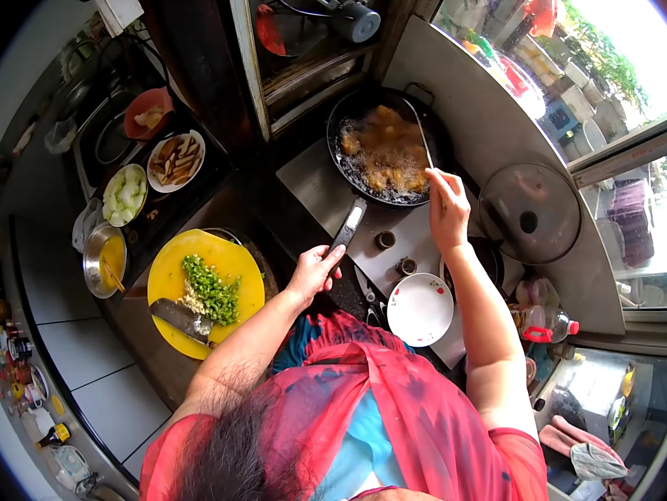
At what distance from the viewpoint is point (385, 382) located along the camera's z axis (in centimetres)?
25.6

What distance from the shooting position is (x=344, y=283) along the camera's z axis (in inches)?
25.78

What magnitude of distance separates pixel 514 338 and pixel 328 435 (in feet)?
0.96

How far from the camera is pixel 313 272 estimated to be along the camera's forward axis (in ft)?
1.37

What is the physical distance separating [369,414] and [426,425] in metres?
0.06

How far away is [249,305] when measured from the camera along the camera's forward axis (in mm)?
639

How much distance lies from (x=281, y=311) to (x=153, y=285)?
47.8cm

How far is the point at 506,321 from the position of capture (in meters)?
0.31

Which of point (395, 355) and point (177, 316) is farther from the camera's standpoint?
point (177, 316)

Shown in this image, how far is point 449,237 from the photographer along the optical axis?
37.1 centimetres

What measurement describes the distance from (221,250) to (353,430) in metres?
0.58

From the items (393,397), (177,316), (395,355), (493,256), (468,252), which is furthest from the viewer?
(493,256)

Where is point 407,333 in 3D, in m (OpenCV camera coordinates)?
(0.192, 0.216, 0.627)

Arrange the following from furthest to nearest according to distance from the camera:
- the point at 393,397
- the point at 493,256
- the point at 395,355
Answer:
1. the point at 493,256
2. the point at 395,355
3. the point at 393,397

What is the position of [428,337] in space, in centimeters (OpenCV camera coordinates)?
(25.1, 23.3, 62.6)

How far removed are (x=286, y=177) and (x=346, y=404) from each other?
593 millimetres

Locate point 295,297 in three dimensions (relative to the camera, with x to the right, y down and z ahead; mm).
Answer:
(-60, 72, 396)

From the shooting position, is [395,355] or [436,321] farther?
[436,321]

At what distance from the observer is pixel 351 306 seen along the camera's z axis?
652 millimetres

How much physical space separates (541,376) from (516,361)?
2.185 ft

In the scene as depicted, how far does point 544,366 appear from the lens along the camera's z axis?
2.001 ft

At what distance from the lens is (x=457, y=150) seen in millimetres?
711

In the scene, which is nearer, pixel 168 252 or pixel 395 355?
pixel 395 355
